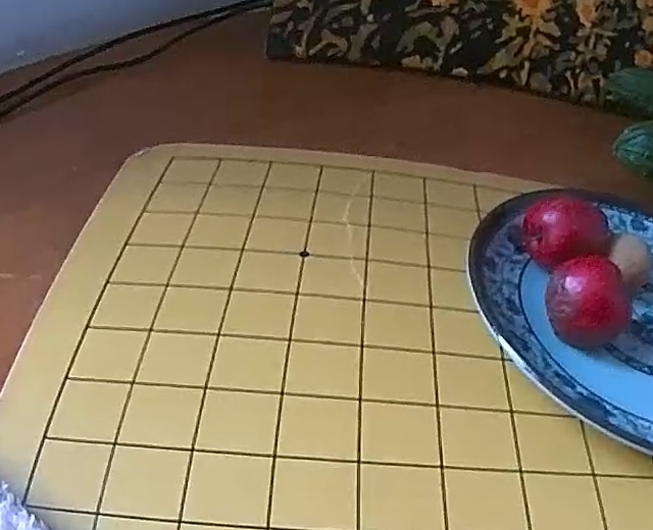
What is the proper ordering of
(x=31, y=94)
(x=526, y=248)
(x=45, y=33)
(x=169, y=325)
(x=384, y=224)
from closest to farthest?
(x=169, y=325) < (x=526, y=248) < (x=384, y=224) < (x=31, y=94) < (x=45, y=33)

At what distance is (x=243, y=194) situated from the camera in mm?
268

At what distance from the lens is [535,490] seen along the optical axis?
0.16 metres

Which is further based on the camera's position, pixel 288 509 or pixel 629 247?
pixel 629 247

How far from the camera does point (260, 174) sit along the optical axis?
11.06 inches

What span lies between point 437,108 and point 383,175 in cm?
10.3

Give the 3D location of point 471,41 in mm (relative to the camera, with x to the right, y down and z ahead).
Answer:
(87, -155, 397)

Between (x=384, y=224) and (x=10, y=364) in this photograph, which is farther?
(x=384, y=224)

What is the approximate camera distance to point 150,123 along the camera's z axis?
1.076 ft

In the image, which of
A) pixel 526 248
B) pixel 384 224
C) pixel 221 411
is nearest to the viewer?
pixel 221 411

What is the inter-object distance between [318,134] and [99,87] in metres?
0.16

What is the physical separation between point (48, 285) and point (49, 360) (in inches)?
1.62

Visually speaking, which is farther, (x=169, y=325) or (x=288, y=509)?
(x=169, y=325)

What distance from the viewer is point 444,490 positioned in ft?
0.53

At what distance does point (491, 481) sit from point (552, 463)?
0.02 metres

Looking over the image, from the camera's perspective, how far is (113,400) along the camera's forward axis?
0.592 feet

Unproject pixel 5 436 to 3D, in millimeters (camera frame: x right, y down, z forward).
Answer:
(-100, 43, 168)

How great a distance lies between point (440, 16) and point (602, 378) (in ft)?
0.95

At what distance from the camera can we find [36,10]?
1.291ft

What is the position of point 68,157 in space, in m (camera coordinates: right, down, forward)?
(-0.134, -0.061, 0.301)

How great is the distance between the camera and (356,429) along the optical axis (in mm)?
176

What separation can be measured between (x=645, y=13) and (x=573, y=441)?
346mm

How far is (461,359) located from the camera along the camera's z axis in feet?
0.66
